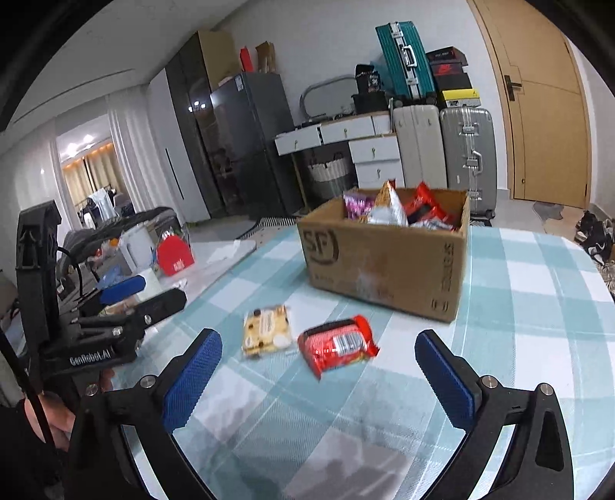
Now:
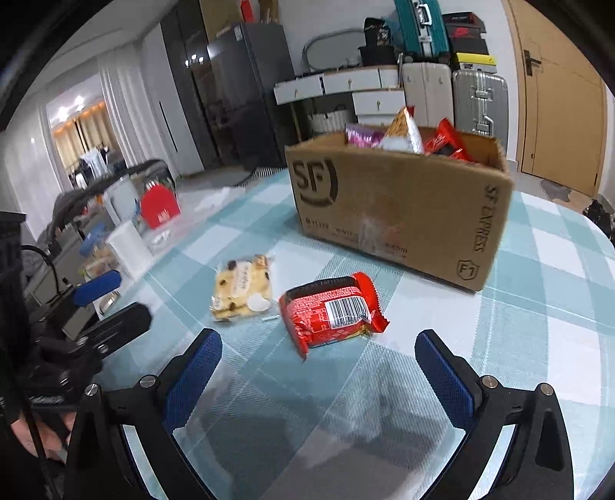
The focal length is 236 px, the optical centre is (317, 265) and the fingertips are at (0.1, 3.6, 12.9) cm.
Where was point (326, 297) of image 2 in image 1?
[333, 333]
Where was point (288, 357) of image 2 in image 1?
[306, 379]
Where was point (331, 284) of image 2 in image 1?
[337, 325]
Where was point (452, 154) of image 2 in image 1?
[430, 211]
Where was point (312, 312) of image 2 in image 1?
[324, 344]
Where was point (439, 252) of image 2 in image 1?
[417, 295]
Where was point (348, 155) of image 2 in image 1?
[345, 228]
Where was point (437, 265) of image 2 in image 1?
[416, 305]
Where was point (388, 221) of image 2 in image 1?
[378, 275]
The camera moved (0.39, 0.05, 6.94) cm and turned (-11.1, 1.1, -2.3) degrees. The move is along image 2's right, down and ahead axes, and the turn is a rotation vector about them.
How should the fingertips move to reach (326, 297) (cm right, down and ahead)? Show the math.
Match in image 1: (333, 333)
Lens distortion: too large to triangulate
Depth by eye ≈ 17.1 cm
Right of the camera = (x - centre x) * depth / focal length = (326 - 317) * 17.1 / 236 = 0.7 cm
Down from the camera = (y - centre y) * depth / focal length = (297 - 265) * 17.1 / 236 = 2.3 cm
From the fingertips = (right, down, depth) - fingertips = (0.7, 2.3, 17.1) - (0.1, 3.6, 12.9) = (0.6, -1.3, 4.2) cm
Between the fingers? no
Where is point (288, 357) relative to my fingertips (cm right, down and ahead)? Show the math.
Match in image 1: (306, 379)
Lens distortion: too large to triangulate
Depth by eye ≈ 17.5 cm
Right of the camera ≈ -2.3 cm
Down from the camera ≈ 7.3 cm
From the fingertips = (right, down, depth) - fingertips = (-2.3, 7.3, 17.5) - (0.1, 3.6, 12.9) = (-2.4, 3.7, 4.6) cm
Between the fingers? no
